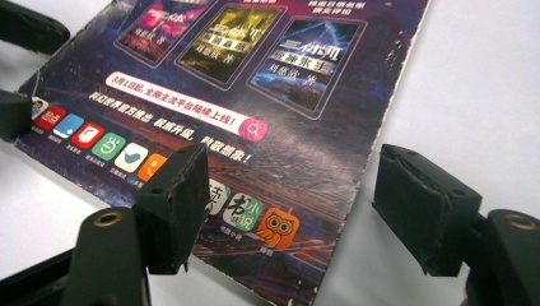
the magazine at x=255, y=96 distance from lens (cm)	13
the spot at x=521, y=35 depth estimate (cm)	14
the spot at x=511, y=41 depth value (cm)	14
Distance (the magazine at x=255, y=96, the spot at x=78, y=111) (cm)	9
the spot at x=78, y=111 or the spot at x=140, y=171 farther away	spot at x=78, y=111
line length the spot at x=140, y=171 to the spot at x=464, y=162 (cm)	13
